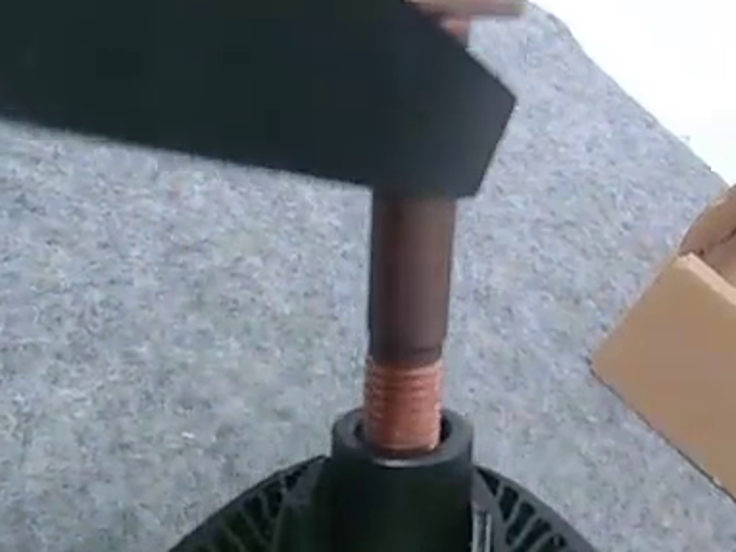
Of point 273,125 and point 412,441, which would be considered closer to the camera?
point 273,125

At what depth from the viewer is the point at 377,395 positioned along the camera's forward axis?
0.381 feet

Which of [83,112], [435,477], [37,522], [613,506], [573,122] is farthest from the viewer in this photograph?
[573,122]

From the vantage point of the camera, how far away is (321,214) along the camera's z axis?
0.353 meters

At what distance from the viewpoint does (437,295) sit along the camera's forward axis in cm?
11.0

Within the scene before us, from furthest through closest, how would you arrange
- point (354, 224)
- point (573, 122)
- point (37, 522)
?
point (573, 122) > point (354, 224) > point (37, 522)

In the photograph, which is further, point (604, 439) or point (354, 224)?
point (354, 224)

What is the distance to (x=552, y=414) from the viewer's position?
32.0 centimetres

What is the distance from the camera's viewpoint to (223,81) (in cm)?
6.8

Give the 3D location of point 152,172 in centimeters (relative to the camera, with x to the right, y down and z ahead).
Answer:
(-8.0, -3.8, 33.6)

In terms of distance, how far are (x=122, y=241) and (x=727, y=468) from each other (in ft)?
0.780

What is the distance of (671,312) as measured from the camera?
313 millimetres

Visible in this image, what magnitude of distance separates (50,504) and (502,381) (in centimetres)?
16.1

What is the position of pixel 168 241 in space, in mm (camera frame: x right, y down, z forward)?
(-70, -12, 316)

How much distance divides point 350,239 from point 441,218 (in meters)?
0.240

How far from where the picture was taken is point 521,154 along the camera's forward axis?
43.4 cm

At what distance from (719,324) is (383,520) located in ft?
0.732

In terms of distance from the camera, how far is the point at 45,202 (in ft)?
1.015

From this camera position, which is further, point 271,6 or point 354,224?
point 354,224

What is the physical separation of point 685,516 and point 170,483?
0.184 meters

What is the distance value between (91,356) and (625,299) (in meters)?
0.228

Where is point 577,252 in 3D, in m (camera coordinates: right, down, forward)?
(0.097, -0.011, 0.395)

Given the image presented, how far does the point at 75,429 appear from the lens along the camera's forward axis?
10.08 inches
